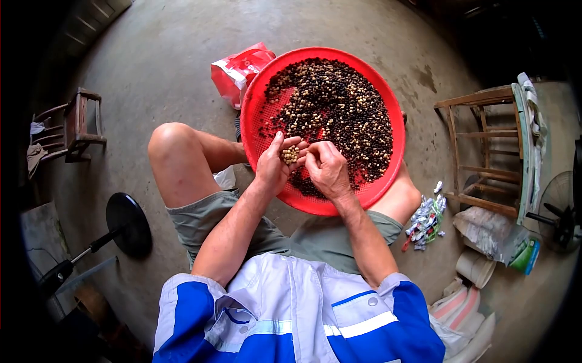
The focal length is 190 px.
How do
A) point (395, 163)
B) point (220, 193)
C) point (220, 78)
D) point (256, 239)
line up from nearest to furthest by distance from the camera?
point (220, 193) → point (256, 239) → point (395, 163) → point (220, 78)

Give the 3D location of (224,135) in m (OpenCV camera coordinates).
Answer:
(-0.313, -0.193, 0.669)

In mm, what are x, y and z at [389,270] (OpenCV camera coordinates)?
(173, 175, 322)

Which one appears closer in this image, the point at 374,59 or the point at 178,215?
the point at 178,215

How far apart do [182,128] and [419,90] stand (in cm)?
110.5

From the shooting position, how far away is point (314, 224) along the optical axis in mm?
530

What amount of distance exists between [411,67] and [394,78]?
0.608ft

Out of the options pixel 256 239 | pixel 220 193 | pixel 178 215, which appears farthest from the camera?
pixel 256 239

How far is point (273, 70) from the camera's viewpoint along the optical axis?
0.408m

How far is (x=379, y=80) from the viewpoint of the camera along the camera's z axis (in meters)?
0.463

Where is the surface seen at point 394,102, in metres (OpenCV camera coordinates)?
(0.269, -0.244, 0.469)

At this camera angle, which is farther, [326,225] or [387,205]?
[326,225]

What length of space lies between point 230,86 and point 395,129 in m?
0.595

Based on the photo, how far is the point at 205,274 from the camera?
273 millimetres

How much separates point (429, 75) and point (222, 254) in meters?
1.300

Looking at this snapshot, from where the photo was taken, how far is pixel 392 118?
500 millimetres

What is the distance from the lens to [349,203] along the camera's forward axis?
0.349 m

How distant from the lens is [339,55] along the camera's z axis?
0.433 m

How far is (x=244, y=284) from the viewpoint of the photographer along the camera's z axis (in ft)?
1.028

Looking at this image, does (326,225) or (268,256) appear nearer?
(268,256)

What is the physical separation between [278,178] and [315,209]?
0.125m

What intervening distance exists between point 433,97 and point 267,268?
1204 millimetres

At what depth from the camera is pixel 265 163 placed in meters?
0.354
